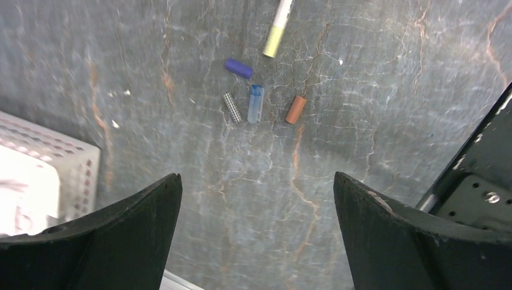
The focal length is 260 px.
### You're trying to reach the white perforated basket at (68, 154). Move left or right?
left

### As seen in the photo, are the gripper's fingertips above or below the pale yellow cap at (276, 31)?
Below

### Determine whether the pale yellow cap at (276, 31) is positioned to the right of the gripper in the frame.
Yes

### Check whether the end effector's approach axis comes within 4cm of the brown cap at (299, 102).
No

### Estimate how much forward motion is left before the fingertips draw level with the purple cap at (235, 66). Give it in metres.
0.168

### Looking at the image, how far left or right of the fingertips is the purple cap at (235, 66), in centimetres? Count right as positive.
-2.3

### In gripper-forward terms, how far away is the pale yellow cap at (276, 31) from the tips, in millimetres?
187

